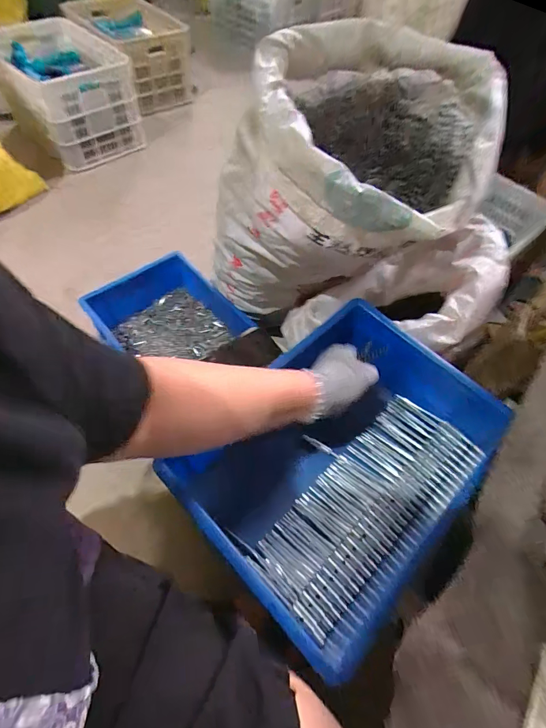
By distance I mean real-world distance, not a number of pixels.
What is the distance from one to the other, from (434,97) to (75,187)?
119.8 cm

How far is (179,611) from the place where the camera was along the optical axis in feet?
1.10

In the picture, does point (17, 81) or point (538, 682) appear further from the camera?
point (17, 81)

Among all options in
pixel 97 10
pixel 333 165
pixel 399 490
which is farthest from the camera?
pixel 97 10

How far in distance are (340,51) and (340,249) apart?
0.35 meters

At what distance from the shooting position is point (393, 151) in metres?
0.62

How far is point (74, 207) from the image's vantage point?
133.0 centimetres

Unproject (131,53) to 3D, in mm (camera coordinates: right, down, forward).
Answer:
(-517, -1138, 1330)

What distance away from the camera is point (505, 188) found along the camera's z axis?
0.98 meters

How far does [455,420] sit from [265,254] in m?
0.43

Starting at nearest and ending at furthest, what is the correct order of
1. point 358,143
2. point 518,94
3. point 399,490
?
point 399,490
point 358,143
point 518,94

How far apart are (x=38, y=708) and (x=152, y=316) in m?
0.94

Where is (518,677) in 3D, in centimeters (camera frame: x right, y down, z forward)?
(14.3, 18.2, 21.1)

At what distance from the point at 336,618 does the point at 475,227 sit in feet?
2.34

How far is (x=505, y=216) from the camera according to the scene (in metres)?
1.04

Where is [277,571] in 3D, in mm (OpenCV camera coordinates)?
(6, 274, 478)

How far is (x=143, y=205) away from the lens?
134.8 centimetres

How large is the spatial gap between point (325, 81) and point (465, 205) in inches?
13.25

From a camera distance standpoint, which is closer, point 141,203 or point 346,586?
point 346,586

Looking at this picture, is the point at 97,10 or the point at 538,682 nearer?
the point at 538,682

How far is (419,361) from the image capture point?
0.56 m

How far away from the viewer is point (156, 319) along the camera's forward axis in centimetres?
101.3

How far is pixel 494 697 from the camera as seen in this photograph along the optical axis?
0.678 ft
